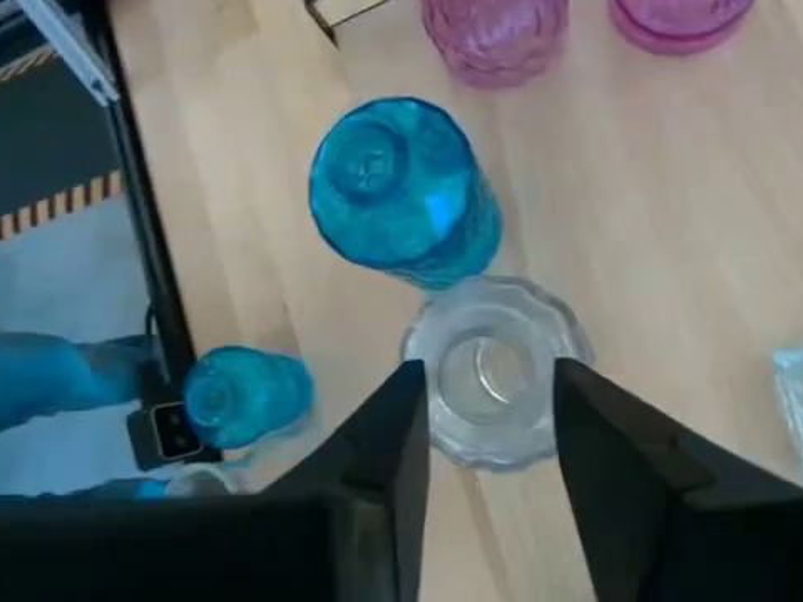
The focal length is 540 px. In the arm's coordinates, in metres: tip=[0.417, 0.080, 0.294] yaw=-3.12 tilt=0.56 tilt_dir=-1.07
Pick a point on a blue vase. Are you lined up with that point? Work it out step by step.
Blue vase: pixel (407, 214)
Spot straight below the gripper: (505, 386)
Error right in the image ≈ -0.038 m
Error up in the image ≈ 0.055 m
Image right, in the arm's axes = (cos(yaw), sin(yaw)) = (cos(-3.12), sin(-3.12)) = (-1.000, -0.022)
Image up, in the arm's axes = (-sin(yaw), cos(yaw)) = (0.022, -1.000)
Move = error right · image right + error up · image up = -0.038 · (-1.000, -0.022) + 0.055 · (0.022, -1.000) = (0.039, -0.054) m
New position = tip + move = (0.417, 0.080) + (0.039, -0.054) = (0.456, 0.026) m
Distance to move = √(0.039² + (-0.054)²) = 0.067 m
Lined up (within 0.02 m)? 0.067 ≥ 0.02, so no
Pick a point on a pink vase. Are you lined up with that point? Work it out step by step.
Pink vase: pixel (496, 35)
Spot straight below the gripper: (505, 386)
Error right in the image ≈ -0.016 m
Error up in the image ≈ 0.147 m
Image right, in the arm's axes = (cos(yaw), sin(yaw)) = (cos(-3.12), sin(-3.12)) = (-1.000, -0.022)
Image up, in the arm's axes = (-sin(yaw), cos(yaw)) = (0.022, -1.000)
Move = error right · image right + error up · image up = -0.016 · (-1.000, -0.022) + 0.147 · (0.022, -1.000) = (0.019, -0.147) m
New position = tip + move = (0.417, 0.080) + (0.019, -0.147) = (0.436, -0.067) m
Distance to move = √(0.019² + (-0.147)²) = 0.148 m
Lined up (within 0.02 m)? 0.148 ≥ 0.02, so no
